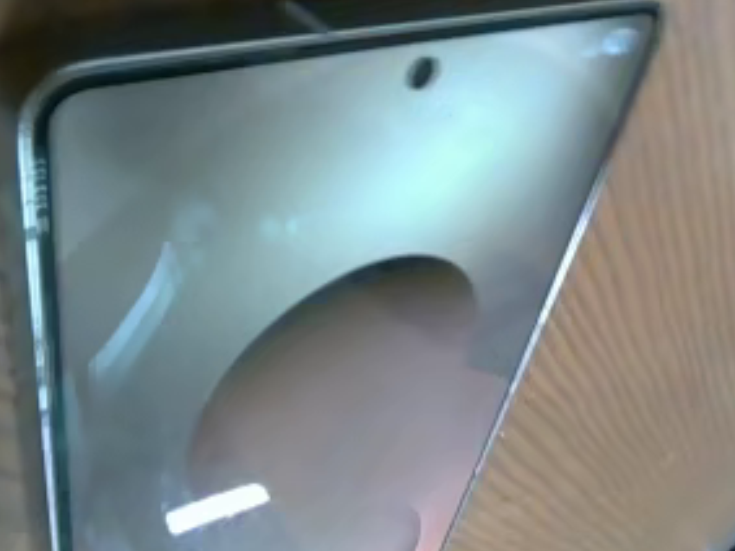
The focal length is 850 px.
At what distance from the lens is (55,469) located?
0.279 feet

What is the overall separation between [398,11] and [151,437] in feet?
0.169

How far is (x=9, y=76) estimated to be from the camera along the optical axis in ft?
0.216

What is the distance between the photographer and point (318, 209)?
3.36 inches

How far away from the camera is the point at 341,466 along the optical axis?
0.122 m

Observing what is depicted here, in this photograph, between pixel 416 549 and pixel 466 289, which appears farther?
pixel 416 549

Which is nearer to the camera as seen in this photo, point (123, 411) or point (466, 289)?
point (123, 411)

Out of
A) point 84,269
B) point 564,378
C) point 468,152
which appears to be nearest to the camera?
point 84,269

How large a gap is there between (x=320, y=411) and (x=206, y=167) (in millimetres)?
46

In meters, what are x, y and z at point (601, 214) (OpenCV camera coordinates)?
(0.041, -0.011, 0.149)

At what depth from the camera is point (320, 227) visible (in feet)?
0.287

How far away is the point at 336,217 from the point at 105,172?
0.027 m

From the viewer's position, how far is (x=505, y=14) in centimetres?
8.7

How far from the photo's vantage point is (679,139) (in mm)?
151

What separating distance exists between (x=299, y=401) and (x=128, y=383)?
2.7 cm

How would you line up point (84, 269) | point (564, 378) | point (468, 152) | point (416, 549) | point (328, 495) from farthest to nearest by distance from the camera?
point (564, 378), point (416, 549), point (328, 495), point (468, 152), point (84, 269)

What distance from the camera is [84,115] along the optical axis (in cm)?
6.4

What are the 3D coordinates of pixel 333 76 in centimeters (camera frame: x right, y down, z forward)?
(-0.3, -1.8, 7.6)

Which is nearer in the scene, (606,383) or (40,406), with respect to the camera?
(40,406)

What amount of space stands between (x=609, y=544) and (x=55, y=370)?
0.950 feet

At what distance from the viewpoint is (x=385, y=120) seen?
8.4 centimetres

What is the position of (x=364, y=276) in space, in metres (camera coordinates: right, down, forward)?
(0.000, 0.000, 0.098)

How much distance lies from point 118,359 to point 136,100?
28 millimetres
